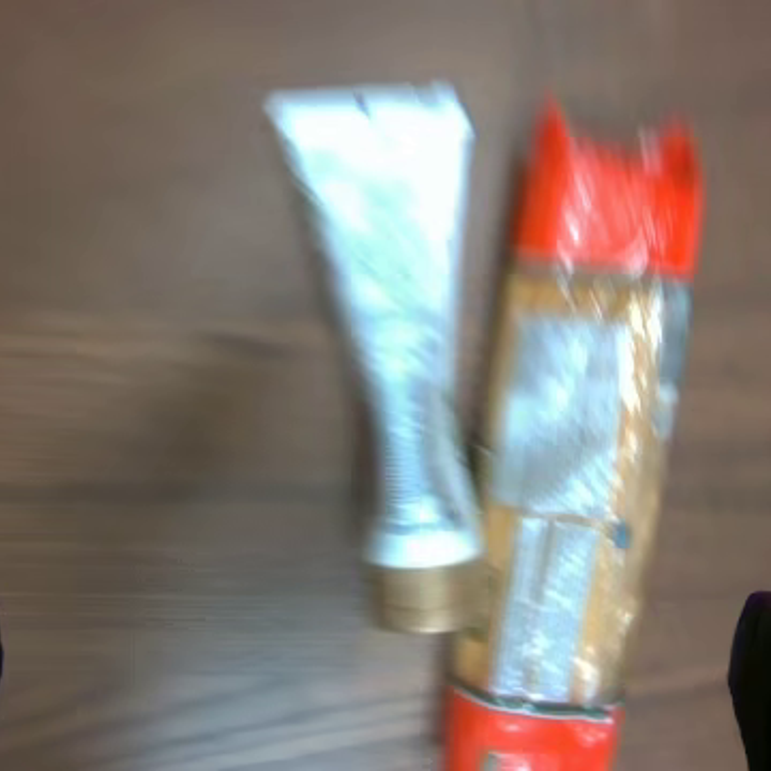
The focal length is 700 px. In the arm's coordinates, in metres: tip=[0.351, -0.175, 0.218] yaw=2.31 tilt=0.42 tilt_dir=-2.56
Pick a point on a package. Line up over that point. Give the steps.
Package: pixel (596, 292)
Where the gripper would land: (318, 442)
Gap right in the picture: about 0.109 m
Gap up in the picture: about 0.064 m
Picture right, in the arm's axes = (cos(yaw), sin(yaw)) = (cos(2.31), sin(2.31)) = (-0.674, 0.739)
Picture up, in the arm's axes = (-sin(yaw), cos(yaw)) = (-0.739, -0.674)
Move = gap right * picture right + gap up * picture up = 0.109 * (-0.674, 0.739) + 0.064 * (-0.739, -0.674) = (-0.121, 0.037) m
Goal = tip + move = (0.351, -0.175) + (-0.121, 0.037) = (0.230, -0.138) m
Distance to move = sqrt((-0.121)^2 + 0.037^2) = 0.127 m
Lined up before the move (within 0.02 m)? 0.127 >= 0.02, so no
